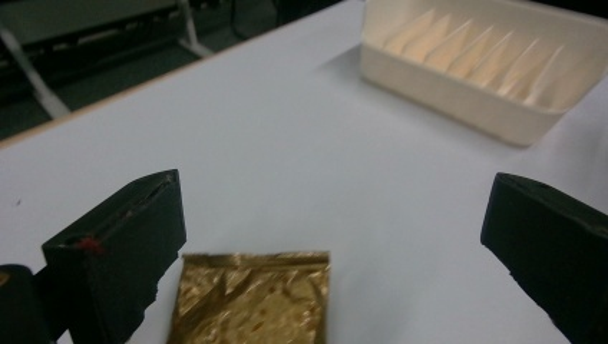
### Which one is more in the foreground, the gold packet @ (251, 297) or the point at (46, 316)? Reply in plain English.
The gold packet @ (251, 297) and the point at (46, 316) differ in depth, and the closer of them is the point at (46, 316).

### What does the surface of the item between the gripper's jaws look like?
shiny and crinkled

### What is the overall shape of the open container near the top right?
rectangular with rounded corners

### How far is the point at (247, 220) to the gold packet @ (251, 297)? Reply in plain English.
Measured in 3D, the distance from the point at (247, 220) to the gold packet @ (251, 297) is 0.077 meters.

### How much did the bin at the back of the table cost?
I can't tell what the bin cost from a photo.

